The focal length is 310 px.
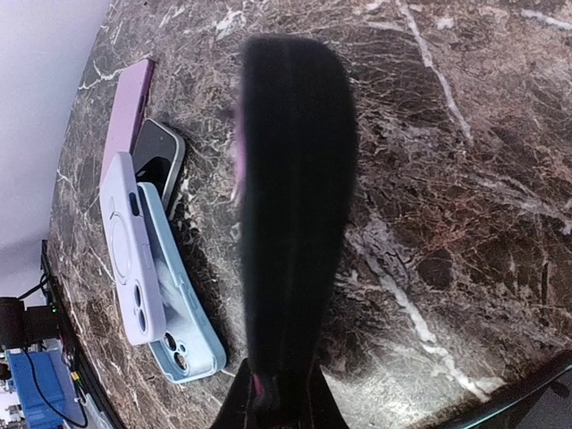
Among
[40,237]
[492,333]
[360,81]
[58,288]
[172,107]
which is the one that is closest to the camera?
[492,333]

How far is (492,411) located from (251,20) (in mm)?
264

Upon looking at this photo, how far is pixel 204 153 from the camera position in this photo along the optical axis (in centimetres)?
20.7

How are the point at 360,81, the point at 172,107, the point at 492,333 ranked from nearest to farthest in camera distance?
the point at 492,333, the point at 360,81, the point at 172,107

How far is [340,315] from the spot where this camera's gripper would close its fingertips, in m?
0.058

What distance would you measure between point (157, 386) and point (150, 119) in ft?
0.796

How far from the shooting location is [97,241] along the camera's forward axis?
12.72 inches

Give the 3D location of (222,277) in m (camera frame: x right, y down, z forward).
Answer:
(-0.035, 0.040, 0.192)

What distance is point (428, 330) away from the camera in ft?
0.384

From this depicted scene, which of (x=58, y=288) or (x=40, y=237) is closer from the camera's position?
(x=58, y=288)

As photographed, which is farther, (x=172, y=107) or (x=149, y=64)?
(x=149, y=64)

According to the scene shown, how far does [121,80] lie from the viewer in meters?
0.293

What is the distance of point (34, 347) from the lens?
1.859 ft

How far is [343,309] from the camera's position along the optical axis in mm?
142

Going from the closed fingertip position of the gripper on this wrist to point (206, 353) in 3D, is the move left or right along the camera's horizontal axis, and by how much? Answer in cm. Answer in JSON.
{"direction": "left", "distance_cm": 5.0}

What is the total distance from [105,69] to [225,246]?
1.161 feet

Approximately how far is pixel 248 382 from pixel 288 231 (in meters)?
0.061

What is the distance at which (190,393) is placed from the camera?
0.212 metres

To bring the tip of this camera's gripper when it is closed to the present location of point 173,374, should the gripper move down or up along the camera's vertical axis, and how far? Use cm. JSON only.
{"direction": "down", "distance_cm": 7.4}

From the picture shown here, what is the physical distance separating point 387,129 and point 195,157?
136 mm

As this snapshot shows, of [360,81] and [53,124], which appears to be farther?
[53,124]

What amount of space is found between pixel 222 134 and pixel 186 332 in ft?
0.464

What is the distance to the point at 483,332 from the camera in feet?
0.335

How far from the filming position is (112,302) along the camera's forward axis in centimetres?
29.8

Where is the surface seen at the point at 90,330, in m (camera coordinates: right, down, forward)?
(-0.257, 0.158, 0.348)

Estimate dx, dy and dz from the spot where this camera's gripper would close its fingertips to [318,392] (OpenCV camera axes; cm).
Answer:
(1.0, -0.6, -2.4)

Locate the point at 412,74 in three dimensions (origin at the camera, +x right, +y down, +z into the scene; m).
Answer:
(0.063, -0.066, 0.124)
